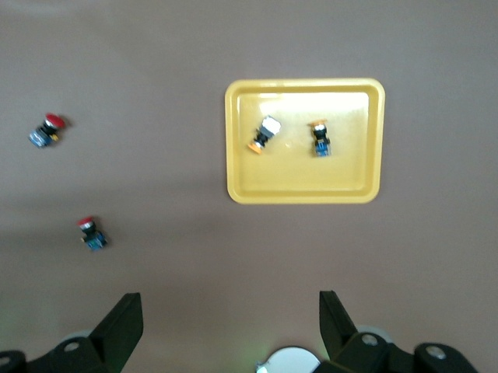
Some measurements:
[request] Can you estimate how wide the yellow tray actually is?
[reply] 33.4 centimetres
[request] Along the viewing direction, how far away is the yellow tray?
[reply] 68.6 centimetres
